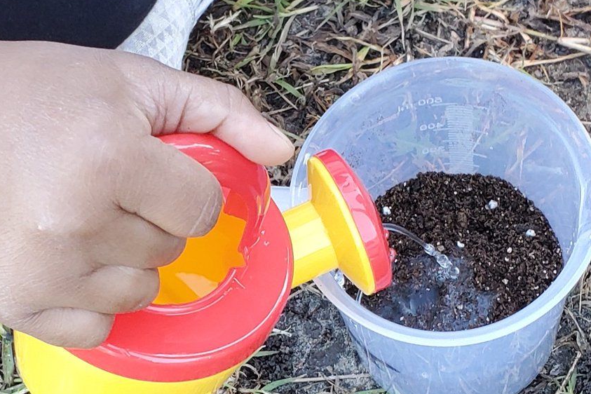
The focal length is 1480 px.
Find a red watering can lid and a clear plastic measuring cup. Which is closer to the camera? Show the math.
Red watering can lid: at (222, 308), depth ≈ 51.6 cm
Clear plastic measuring cup: at (484, 145), depth ≈ 65.1 cm
Depths: 51.6 < 65.1
Answer: red watering can lid
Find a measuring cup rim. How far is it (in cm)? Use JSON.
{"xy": [533, 307], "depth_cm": 54.1}
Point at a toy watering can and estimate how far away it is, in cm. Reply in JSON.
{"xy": [212, 299], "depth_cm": 51.8}
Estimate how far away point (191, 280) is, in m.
0.554
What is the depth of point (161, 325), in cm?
50.9
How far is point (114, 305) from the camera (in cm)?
48.8
